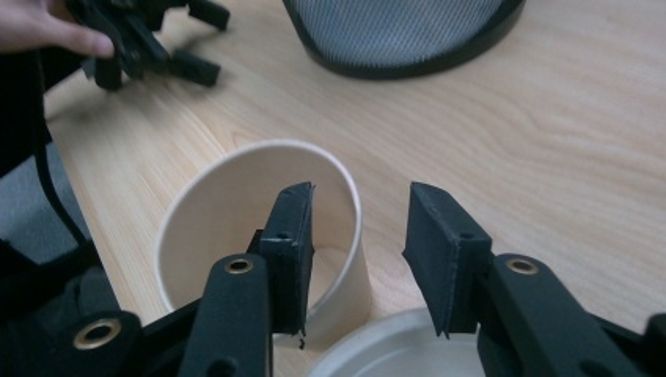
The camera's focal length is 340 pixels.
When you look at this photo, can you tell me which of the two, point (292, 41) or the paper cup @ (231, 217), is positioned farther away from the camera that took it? Point (292, 41).
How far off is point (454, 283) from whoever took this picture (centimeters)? 8 cm.
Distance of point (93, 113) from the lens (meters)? 0.36 m.
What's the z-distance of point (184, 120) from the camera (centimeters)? 31 cm.
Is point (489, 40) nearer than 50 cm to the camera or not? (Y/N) Y.
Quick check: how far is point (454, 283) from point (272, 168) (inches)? 4 in.
